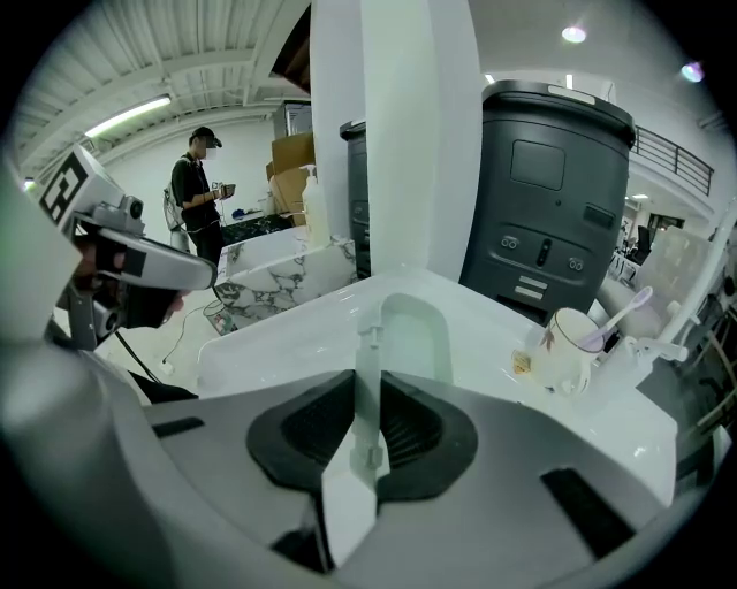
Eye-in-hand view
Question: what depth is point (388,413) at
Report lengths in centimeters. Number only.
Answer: 9.0

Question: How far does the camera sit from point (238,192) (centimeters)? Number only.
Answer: 247.6

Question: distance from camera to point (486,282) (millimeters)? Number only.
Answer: 556

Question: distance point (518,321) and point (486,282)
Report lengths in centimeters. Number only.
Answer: 36.4

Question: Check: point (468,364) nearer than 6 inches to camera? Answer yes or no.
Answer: no

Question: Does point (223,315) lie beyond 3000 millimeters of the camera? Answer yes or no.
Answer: no

